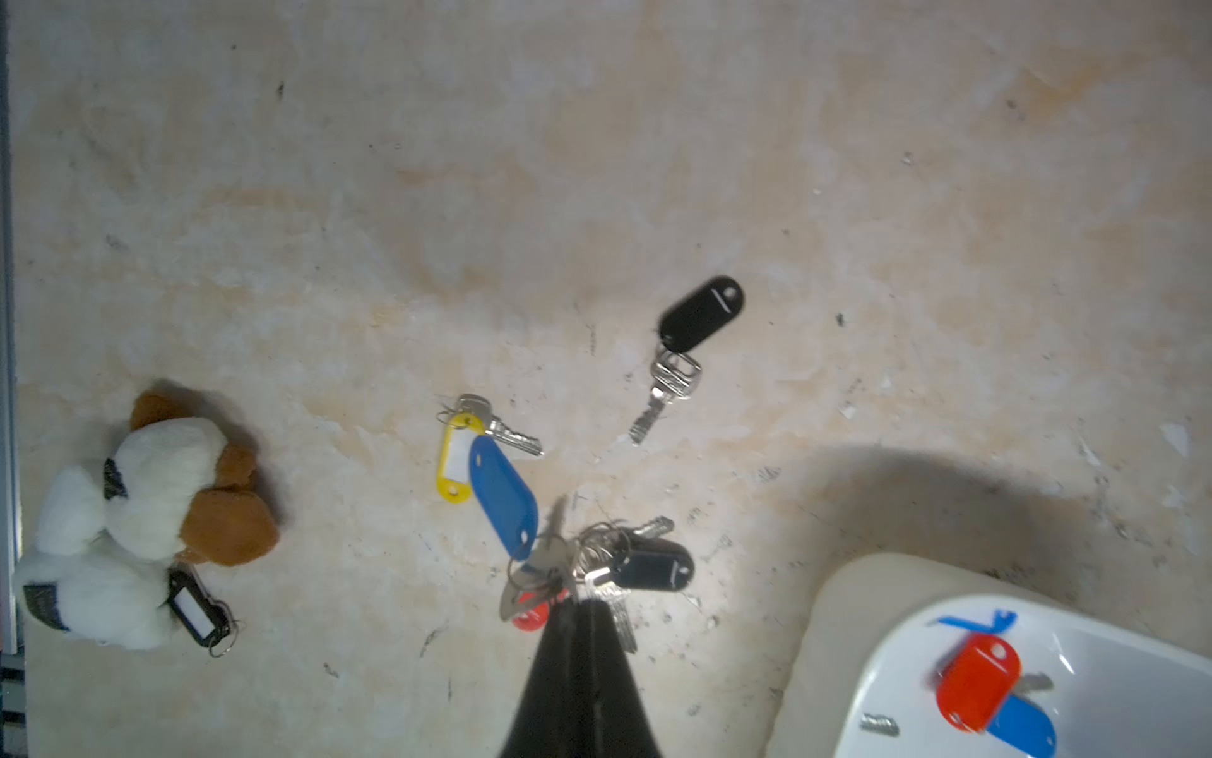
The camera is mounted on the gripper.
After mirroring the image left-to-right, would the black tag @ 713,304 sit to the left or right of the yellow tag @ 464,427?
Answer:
left
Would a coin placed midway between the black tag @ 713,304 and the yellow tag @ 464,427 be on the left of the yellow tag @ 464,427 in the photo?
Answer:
no
